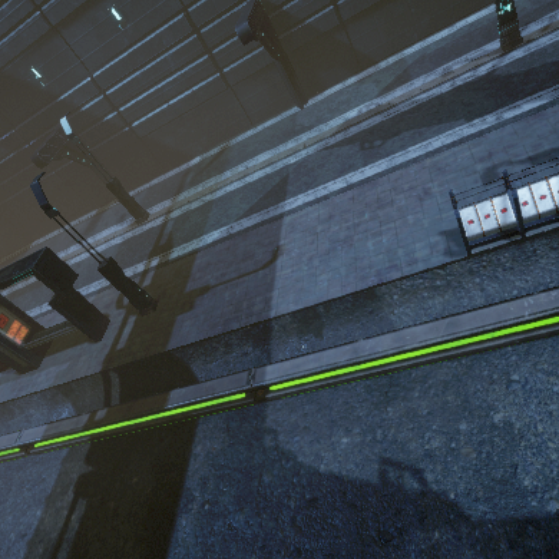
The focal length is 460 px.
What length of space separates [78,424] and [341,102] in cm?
1729

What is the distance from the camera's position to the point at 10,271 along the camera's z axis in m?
16.0

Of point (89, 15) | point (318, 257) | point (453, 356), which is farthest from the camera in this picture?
point (89, 15)

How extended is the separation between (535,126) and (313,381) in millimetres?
9560

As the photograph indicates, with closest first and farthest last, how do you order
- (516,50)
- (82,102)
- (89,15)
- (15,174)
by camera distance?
(516,50)
(89,15)
(82,102)
(15,174)

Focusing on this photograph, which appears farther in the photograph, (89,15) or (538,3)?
(89,15)

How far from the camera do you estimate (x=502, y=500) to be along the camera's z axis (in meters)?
8.06

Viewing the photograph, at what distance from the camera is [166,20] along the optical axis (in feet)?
73.8

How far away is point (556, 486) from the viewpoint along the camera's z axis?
7.82 meters

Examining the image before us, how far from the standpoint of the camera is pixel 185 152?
26.6 m

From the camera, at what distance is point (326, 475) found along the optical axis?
10130 millimetres

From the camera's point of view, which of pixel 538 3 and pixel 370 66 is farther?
pixel 370 66

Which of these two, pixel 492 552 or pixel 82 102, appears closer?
pixel 492 552

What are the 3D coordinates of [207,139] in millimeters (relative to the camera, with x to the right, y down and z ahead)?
(-3953, -7459, 25957)

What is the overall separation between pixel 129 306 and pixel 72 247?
10.9 meters

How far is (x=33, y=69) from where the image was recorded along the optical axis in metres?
24.1

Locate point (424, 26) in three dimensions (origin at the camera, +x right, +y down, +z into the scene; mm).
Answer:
(6444, -11034, 21548)

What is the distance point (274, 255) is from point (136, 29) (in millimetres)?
14405

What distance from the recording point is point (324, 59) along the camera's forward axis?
2278cm

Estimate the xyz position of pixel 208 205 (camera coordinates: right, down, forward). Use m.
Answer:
(-3.21, -3.21, 21.17)

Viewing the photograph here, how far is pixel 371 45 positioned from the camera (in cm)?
2221

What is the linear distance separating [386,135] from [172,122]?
12.9m

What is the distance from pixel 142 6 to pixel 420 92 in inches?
517
